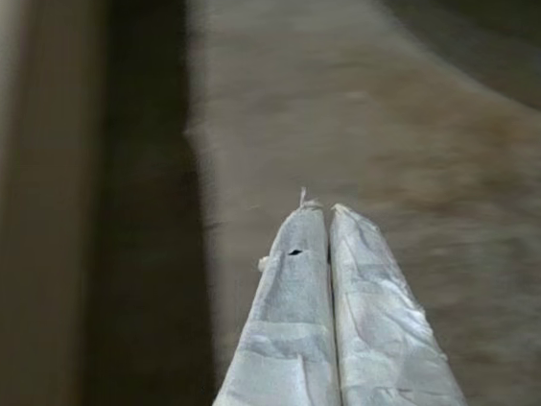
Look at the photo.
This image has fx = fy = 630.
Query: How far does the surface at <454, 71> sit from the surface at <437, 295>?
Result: 39.0 centimetres
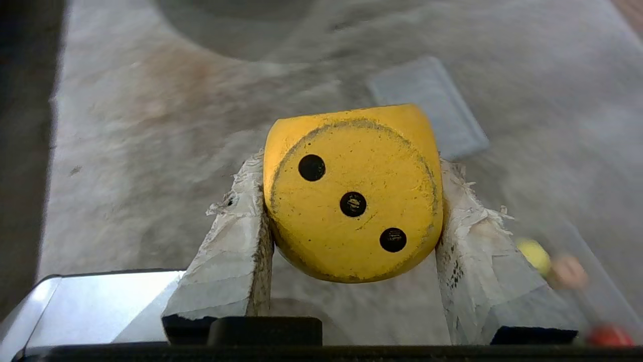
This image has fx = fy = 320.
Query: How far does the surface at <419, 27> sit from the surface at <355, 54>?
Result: 18.9 centimetres
